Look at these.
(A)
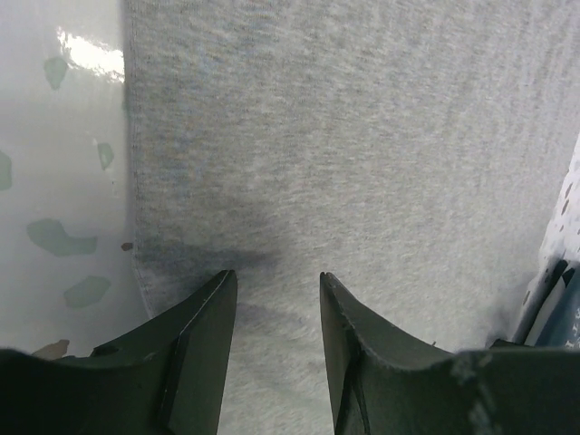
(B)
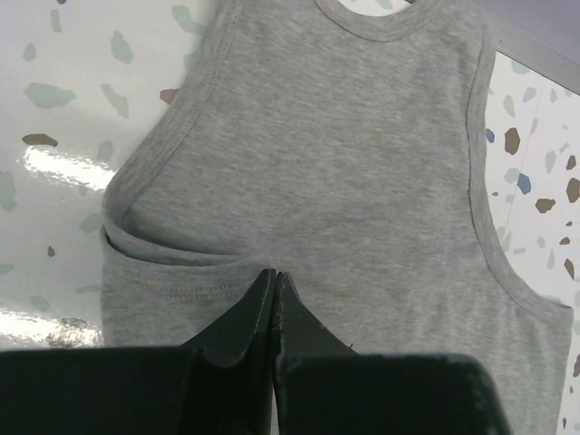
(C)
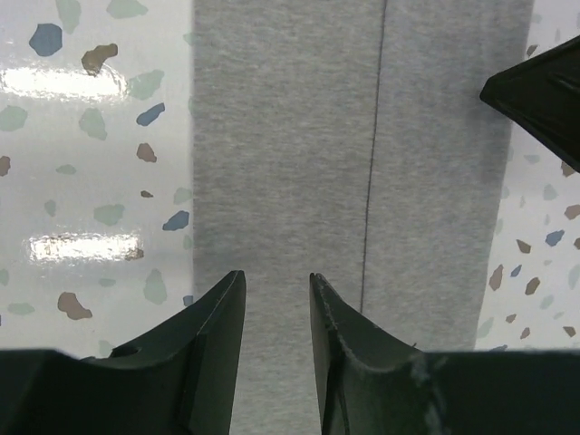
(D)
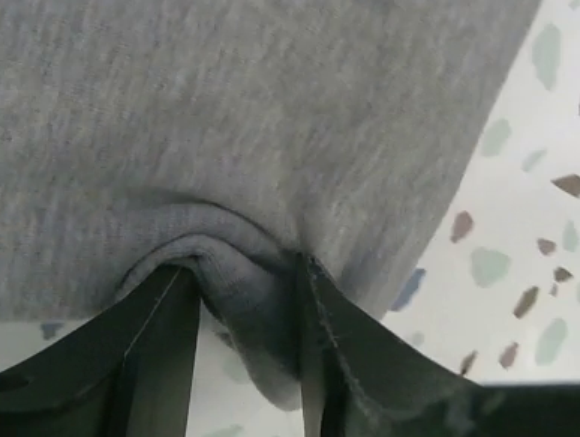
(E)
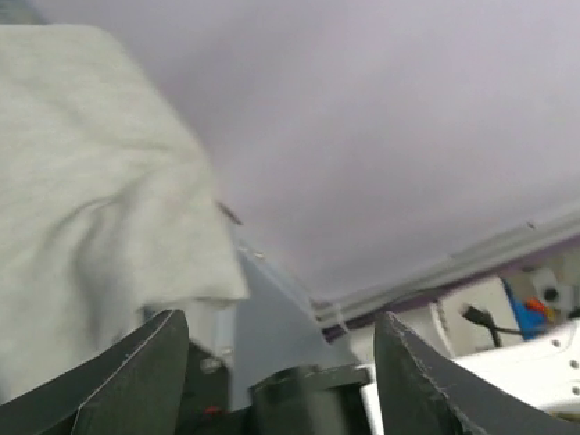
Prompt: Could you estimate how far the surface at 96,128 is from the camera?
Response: About 34.4cm

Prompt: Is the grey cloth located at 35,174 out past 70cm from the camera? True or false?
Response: False

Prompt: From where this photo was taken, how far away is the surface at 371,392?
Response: About 34.0cm

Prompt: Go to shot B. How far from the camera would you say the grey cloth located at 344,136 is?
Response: About 21.1cm

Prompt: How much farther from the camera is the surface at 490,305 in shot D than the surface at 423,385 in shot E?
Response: 12.9cm

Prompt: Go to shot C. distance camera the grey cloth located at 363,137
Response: About 21.5cm

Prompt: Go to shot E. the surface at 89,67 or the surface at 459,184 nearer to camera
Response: The surface at 89,67

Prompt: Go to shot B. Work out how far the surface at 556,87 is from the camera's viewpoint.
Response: About 25.8cm

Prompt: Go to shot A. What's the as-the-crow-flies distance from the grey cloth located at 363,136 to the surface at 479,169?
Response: About 13.3cm

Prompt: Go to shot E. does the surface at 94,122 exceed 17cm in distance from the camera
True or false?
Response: True

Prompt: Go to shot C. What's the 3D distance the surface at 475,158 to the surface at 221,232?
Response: About 17.7cm

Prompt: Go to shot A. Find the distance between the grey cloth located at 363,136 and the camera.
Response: About 17.5cm

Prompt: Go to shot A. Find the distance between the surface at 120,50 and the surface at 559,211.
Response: About 47.3cm

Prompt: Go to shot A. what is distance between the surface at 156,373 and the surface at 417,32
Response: About 18.7cm

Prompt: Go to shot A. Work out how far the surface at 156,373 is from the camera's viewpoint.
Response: About 6.1cm

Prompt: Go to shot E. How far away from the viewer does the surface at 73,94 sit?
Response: About 34.4cm

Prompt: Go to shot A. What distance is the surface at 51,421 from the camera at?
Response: About 4.0cm

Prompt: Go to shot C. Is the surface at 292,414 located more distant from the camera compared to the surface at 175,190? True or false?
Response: True

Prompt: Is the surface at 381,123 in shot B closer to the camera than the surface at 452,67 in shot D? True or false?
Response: False

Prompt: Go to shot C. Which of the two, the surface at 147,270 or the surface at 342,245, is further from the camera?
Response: The surface at 342,245

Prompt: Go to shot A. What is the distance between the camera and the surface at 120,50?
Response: About 10.3cm

